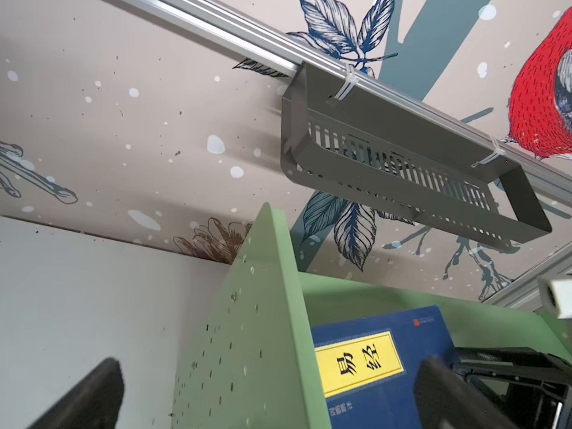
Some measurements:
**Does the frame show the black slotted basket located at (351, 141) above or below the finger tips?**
above

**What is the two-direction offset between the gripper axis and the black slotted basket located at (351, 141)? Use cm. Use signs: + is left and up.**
-12.3, -3.7

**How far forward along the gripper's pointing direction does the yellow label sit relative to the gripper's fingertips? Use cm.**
9.5

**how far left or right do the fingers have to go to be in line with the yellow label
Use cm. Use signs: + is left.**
-7.0

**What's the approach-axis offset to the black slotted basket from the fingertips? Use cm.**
35.0

